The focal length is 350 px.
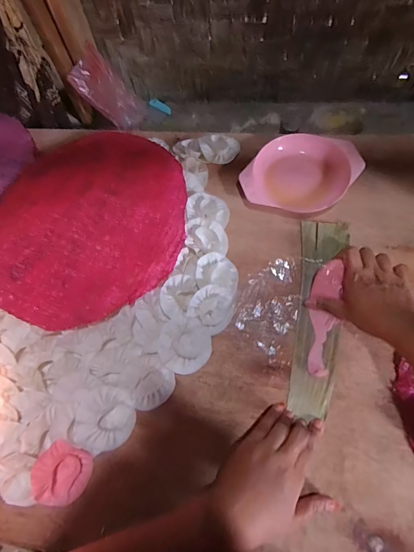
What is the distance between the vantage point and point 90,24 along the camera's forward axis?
0.604 metres

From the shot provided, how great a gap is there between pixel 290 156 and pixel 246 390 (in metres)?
0.360

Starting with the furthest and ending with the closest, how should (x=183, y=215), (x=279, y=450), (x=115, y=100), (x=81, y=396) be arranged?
(x=115, y=100) > (x=183, y=215) > (x=81, y=396) > (x=279, y=450)

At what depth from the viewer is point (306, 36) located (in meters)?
0.618

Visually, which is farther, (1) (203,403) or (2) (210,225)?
(2) (210,225)

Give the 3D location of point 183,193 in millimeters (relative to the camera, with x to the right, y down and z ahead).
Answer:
(-39, -131, 535)

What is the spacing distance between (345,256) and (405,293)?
0.081 m

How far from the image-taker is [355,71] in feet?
2.213

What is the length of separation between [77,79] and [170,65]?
0.199m

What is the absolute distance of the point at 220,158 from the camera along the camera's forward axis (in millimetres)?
594

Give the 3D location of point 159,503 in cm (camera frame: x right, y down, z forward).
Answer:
(-5.9, 26.6, 43.4)

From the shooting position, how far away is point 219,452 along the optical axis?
1.480ft

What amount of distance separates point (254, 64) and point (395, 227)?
1.369 feet

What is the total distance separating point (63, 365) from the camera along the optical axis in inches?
18.32

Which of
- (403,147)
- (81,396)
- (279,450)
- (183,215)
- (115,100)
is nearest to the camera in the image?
(279,450)

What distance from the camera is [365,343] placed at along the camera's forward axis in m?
0.493

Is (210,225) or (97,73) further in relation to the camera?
(97,73)

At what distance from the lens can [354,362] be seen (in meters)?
0.489

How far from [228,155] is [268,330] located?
0.993 feet

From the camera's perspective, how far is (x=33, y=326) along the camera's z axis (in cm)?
47.8

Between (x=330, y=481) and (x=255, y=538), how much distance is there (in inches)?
4.44

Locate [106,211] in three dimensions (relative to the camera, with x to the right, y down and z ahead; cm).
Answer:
(-15.8, -10.1, 52.3)

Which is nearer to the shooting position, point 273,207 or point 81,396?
point 81,396
